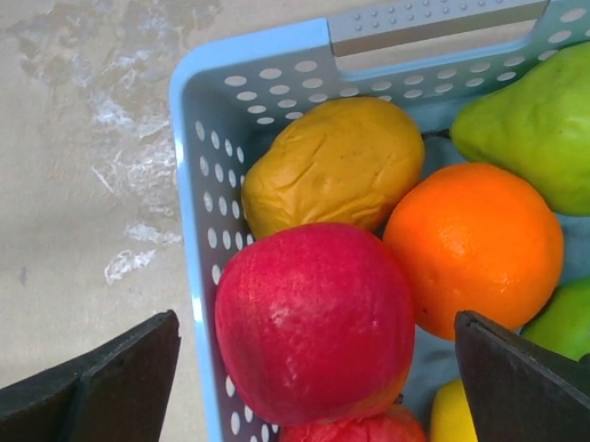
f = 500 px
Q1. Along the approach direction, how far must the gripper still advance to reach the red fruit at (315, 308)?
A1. Approx. 1.2 centimetres.

